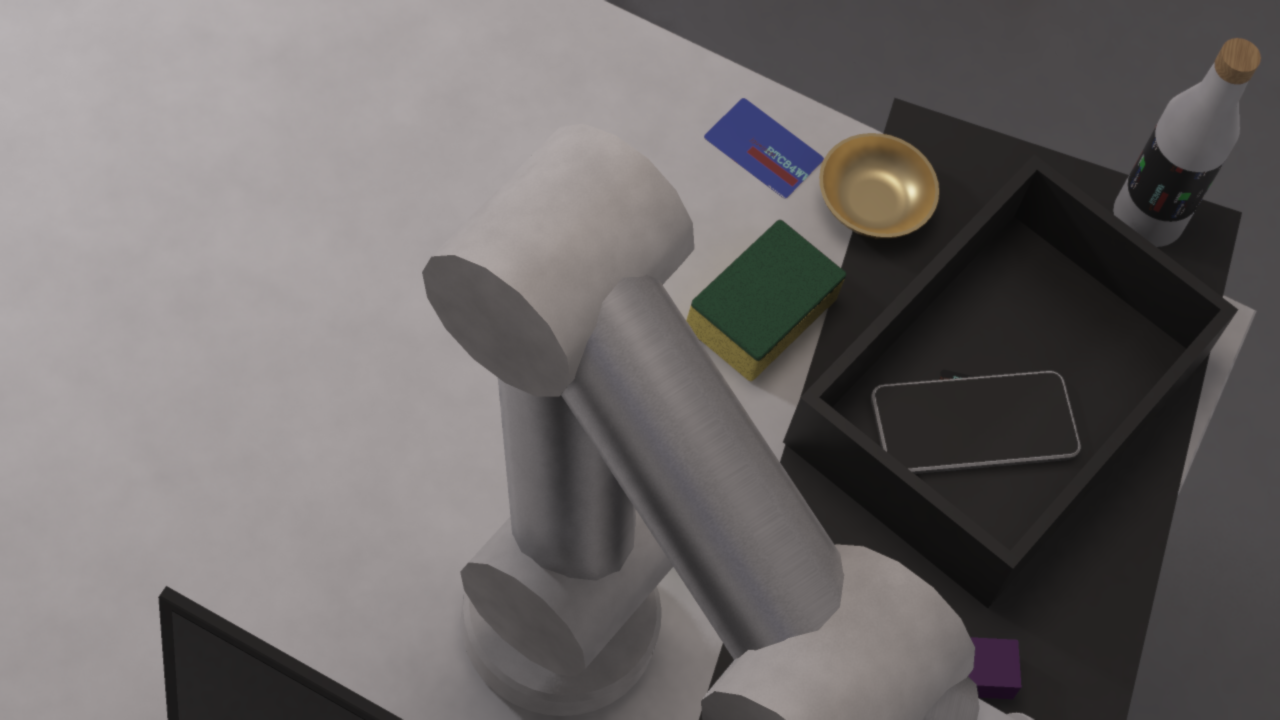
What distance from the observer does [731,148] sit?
2162mm

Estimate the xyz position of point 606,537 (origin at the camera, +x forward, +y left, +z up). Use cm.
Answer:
(175.3, 2.2, -11.6)

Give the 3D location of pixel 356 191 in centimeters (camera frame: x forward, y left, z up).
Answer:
(209.9, 22.3, 13.2)

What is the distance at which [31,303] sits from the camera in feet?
6.62

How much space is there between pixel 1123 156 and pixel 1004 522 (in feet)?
4.30

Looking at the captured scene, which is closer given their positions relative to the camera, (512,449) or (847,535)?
(512,449)

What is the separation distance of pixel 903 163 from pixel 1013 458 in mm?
270

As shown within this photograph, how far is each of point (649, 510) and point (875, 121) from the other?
5.799ft

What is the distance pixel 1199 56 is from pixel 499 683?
1.75m

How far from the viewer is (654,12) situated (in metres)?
3.26

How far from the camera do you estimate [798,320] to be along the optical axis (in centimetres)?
204.8

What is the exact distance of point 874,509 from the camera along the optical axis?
79.34 inches

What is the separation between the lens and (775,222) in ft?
6.85

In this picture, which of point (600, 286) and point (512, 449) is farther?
point (512, 449)

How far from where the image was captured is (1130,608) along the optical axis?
79.31 inches

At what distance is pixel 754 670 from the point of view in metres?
1.49

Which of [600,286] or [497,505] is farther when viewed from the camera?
[497,505]
